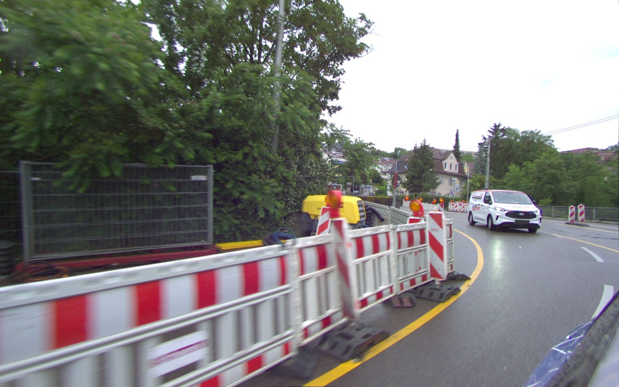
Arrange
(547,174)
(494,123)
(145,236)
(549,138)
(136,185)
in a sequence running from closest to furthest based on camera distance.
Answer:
1. (136,185)
2. (145,236)
3. (547,174)
4. (549,138)
5. (494,123)

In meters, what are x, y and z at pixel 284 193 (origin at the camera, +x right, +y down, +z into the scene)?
(-0.67, 0.12, 10.24)

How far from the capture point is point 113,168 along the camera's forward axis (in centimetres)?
635

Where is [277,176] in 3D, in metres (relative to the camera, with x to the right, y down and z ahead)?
(-0.86, -0.38, 9.69)

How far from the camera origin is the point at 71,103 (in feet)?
21.3

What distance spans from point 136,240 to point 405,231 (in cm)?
637

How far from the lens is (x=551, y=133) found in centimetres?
7131

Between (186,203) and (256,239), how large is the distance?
207 cm

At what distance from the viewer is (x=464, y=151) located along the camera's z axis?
253ft

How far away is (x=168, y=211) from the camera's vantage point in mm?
7672

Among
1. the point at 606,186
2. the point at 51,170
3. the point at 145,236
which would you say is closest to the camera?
the point at 51,170

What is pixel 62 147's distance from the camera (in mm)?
6927

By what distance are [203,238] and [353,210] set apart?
167 inches

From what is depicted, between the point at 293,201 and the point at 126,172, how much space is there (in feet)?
16.4

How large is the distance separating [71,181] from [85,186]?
46 cm

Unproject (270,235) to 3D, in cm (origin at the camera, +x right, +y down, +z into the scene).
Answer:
(-88, 112, 819)

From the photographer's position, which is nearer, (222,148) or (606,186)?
(222,148)

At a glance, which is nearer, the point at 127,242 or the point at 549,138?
the point at 127,242

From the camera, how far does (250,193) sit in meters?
8.44

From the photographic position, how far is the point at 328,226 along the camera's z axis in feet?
27.1

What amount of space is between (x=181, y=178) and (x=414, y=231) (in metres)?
5.23

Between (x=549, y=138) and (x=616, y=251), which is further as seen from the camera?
(x=549, y=138)

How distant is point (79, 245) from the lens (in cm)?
682
